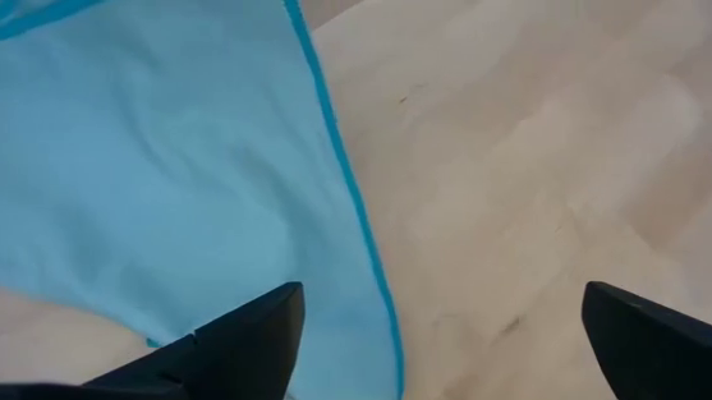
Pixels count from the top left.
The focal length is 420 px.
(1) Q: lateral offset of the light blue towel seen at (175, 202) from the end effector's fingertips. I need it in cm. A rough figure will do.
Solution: Left by 14 cm
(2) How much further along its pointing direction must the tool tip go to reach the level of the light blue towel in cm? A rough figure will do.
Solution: 12 cm
